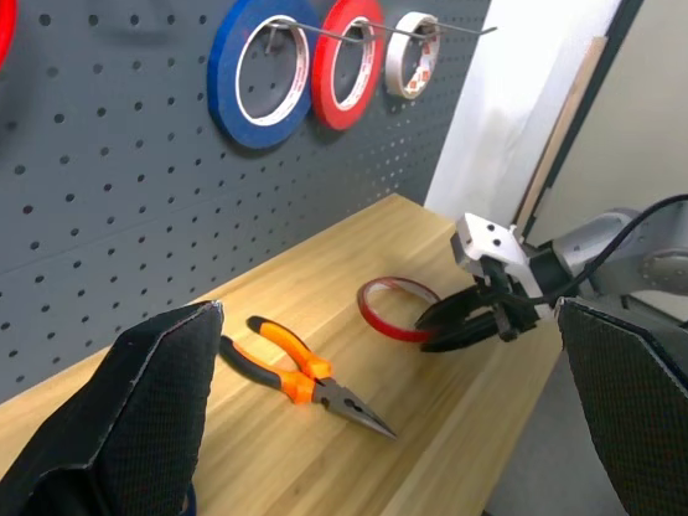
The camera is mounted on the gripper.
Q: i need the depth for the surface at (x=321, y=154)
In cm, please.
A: around 49.4cm
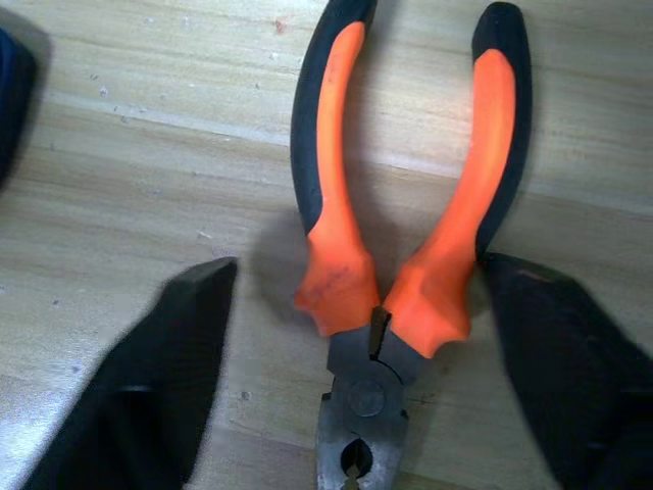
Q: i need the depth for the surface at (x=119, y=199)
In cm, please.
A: around 11.5cm
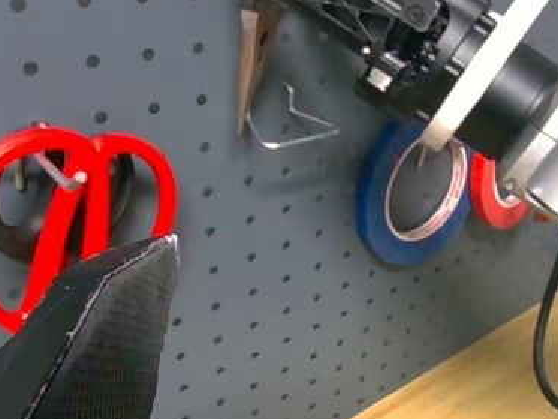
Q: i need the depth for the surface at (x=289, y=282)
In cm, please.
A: around 36.6cm
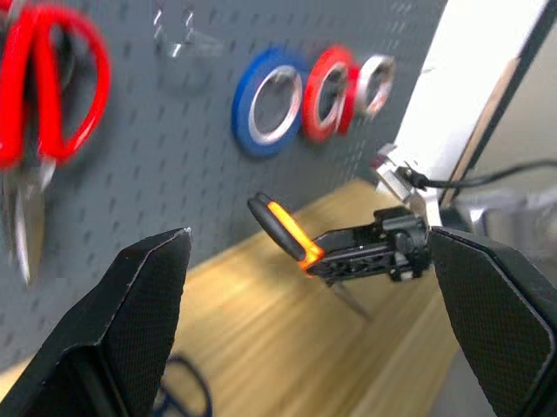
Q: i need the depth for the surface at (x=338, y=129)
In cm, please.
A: around 46.0cm
